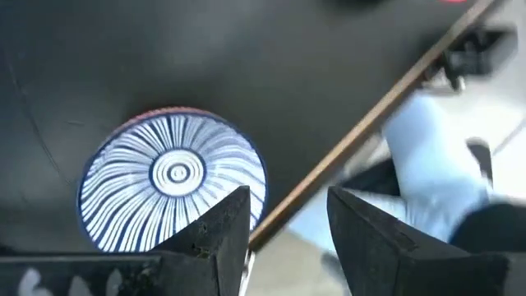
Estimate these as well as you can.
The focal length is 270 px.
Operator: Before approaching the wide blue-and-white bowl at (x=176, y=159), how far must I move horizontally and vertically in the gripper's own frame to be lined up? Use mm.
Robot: Left 84 millimetres; down 26 millimetres.
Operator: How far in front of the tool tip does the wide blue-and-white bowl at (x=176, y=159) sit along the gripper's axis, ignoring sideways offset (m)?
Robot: Around 0.107 metres.
